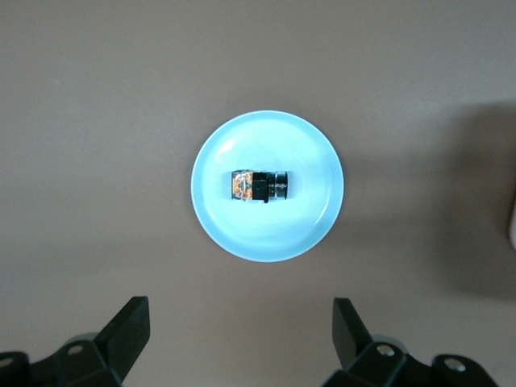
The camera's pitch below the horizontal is 82 degrees.
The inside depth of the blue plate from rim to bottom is 0.011 meters.
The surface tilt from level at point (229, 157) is 4 degrees.
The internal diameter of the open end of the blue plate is 0.175 meters.
